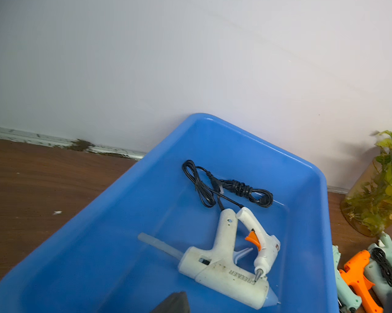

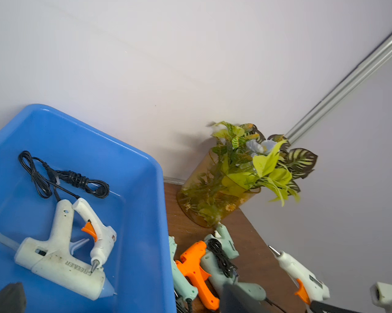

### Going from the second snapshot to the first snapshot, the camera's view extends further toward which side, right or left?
Left.

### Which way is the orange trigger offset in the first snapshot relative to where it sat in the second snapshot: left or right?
Right.

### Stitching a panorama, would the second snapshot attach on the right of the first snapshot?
Yes.

